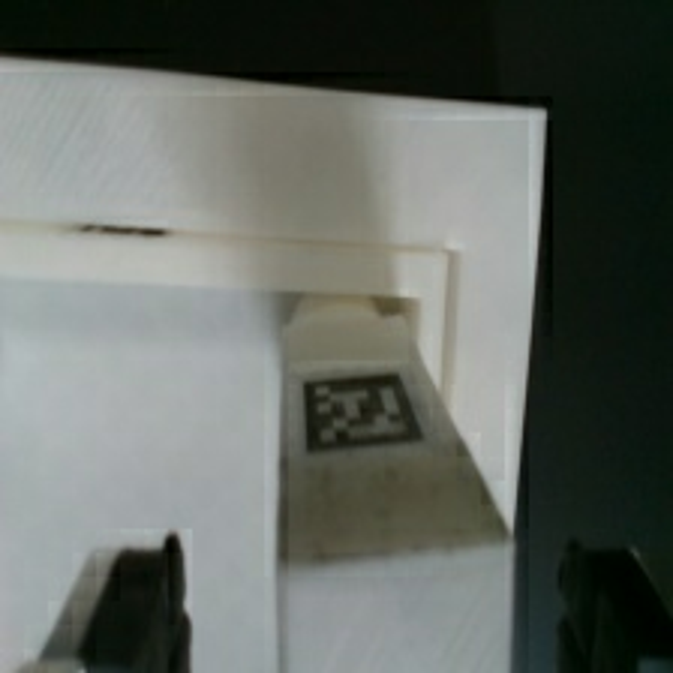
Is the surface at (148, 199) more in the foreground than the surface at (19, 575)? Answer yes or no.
yes
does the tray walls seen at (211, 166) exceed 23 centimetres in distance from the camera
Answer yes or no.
no
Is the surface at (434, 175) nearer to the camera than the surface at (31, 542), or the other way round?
the surface at (434, 175)
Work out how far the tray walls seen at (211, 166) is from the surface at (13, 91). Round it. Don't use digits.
four centimetres
